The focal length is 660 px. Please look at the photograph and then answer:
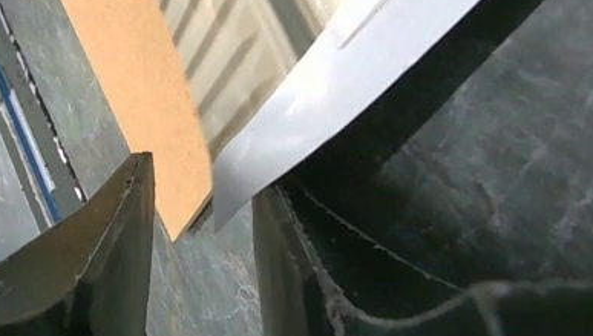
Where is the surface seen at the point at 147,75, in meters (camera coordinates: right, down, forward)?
(-0.043, -0.026, 0.185)

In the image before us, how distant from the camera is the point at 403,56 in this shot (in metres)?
0.099

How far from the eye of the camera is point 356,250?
94 mm

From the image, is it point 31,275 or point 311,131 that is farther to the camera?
point 311,131

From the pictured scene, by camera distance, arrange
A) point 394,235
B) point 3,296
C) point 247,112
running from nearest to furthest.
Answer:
point 3,296, point 394,235, point 247,112

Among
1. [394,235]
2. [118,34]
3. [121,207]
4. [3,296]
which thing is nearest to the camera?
[3,296]

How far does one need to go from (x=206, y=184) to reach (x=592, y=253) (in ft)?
0.346

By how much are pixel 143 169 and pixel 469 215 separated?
6.0 cm

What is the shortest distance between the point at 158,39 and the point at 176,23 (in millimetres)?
14

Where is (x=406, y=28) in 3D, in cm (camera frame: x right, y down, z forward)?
(1.6, -2.0, 9.7)

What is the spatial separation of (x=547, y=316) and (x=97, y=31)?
0.642ft

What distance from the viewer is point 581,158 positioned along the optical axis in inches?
3.48

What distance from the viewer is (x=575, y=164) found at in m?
0.089

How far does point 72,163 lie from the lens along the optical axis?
304 mm

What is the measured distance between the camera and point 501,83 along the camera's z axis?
0.094 meters

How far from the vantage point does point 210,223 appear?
0.193 m

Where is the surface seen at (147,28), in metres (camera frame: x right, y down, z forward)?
(-0.041, -0.038, 0.175)

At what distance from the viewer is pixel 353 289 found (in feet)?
0.255

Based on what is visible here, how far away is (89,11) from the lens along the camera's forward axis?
0.208m

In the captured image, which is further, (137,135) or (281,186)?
(137,135)

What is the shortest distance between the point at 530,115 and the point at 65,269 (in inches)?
2.51
